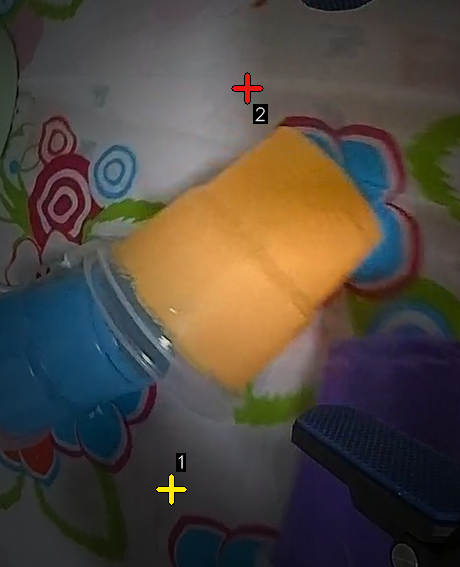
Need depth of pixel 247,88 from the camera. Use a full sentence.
The image puts pixel 247,88 at a depth of 21.2 cm.

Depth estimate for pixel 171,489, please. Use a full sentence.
Seen from the camera, pixel 171,489 lies at a depth of 21.6 cm.

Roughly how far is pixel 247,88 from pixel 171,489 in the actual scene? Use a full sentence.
The distance from pixel 247,88 to pixel 171,489 is 18.5 cm.

